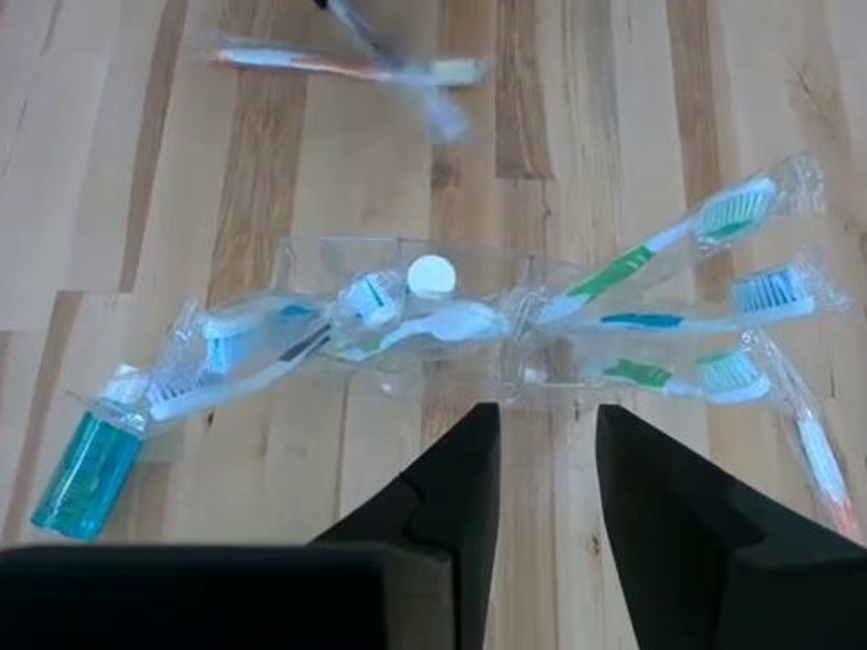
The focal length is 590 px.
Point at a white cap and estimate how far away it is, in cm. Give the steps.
Position in the image: (430, 278)
Opposite edges: (407, 277), (456, 277)
Size in pixels = 456 - 407 = 49 px
Actual size ≈ 2.2 cm
Depth = focal length * actual size / size in pixels = 590 * 2.2 / 49 = 26.5 cm
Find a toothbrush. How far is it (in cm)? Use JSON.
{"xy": [732, 380], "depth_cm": 18.2}
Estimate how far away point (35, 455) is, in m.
0.320
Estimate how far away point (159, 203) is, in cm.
36.7
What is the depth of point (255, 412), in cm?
33.7
